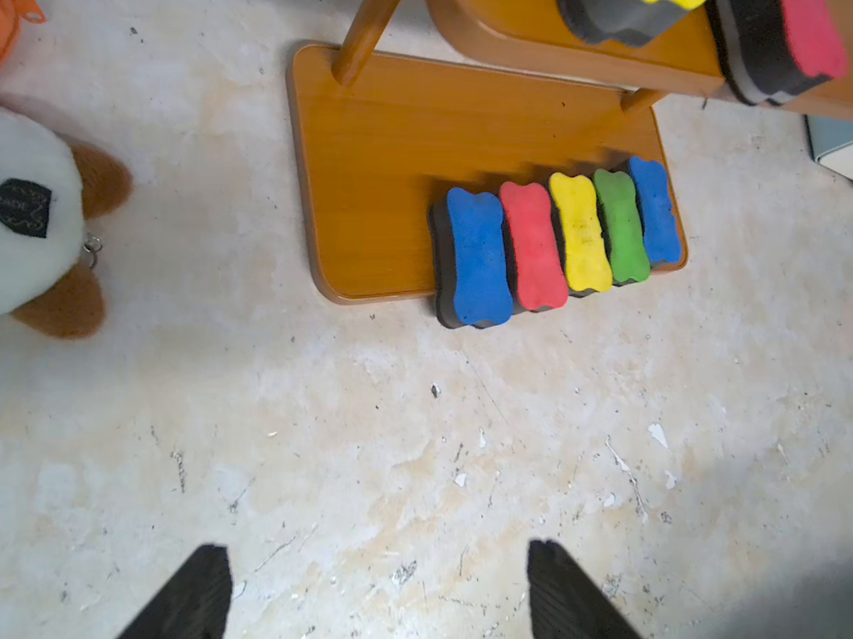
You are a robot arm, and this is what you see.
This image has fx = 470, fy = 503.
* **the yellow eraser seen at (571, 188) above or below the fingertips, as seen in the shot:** above
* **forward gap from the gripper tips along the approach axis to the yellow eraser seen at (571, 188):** 9 inches
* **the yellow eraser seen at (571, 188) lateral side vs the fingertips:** right
